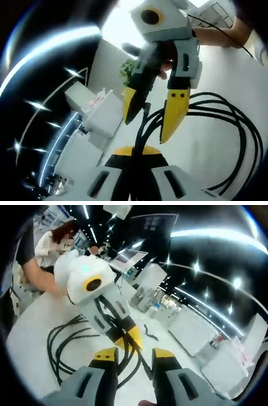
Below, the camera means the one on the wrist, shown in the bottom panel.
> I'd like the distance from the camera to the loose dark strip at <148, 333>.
approx. 44.1 cm
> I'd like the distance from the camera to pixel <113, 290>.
approx. 15.3 cm
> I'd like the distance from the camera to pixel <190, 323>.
approx. 60.7 cm
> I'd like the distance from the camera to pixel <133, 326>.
approx. 14.6 cm
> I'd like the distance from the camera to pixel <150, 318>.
approx. 54.8 cm
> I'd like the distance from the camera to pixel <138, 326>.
approx. 45.3 cm
